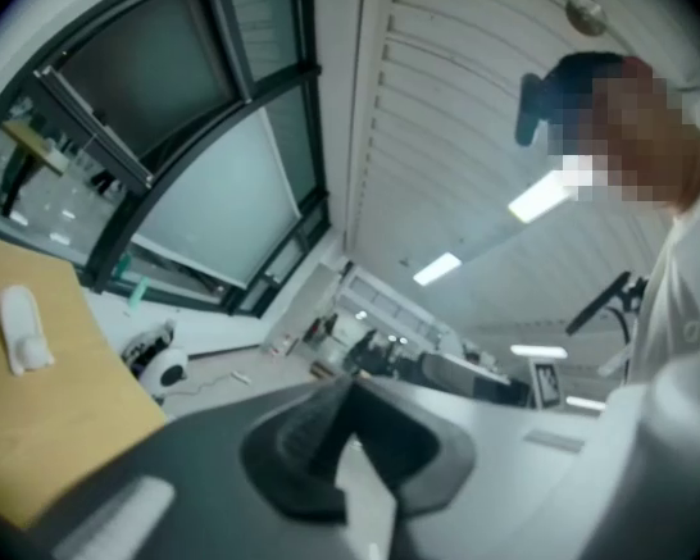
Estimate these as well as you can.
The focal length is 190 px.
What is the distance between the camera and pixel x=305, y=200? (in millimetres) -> 2697 millimetres
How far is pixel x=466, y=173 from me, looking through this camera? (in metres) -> 1.576 metres
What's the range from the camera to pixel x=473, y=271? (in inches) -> 104.6 inches
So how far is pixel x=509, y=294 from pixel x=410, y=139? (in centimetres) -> 261.7 centimetres
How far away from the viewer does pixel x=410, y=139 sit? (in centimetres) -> 161.8 centimetres
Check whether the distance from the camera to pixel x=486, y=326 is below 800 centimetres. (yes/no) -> yes
